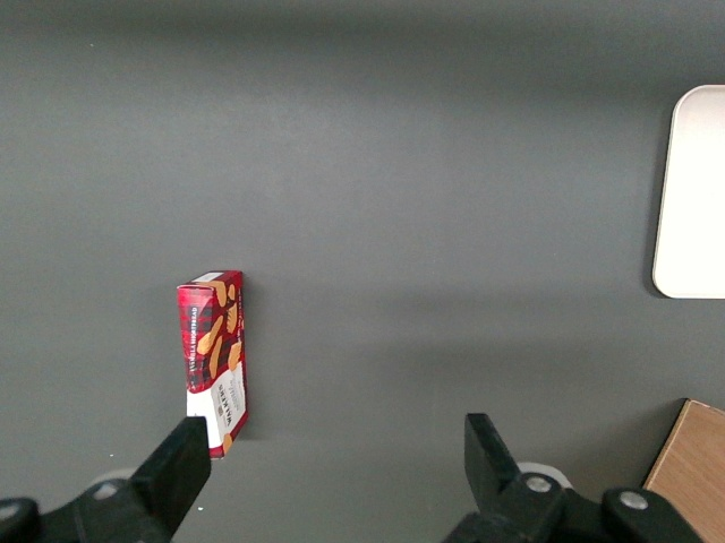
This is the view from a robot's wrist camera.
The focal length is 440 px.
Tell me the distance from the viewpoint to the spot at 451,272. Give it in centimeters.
54.5

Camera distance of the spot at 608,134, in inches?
20.6

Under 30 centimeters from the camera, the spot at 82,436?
no

